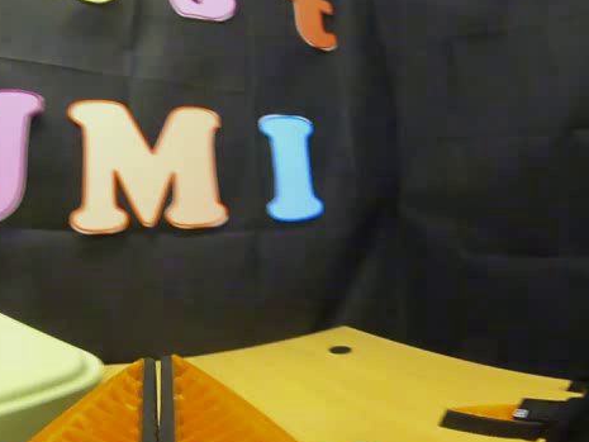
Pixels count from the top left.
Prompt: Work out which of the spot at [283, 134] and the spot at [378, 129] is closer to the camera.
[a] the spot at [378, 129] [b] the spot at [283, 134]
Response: b

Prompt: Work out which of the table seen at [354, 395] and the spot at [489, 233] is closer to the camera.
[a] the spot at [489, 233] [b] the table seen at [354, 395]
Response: b

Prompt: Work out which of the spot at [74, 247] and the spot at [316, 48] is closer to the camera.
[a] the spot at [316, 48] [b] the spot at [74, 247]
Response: b

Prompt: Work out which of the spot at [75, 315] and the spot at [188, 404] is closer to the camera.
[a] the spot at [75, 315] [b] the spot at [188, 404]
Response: b

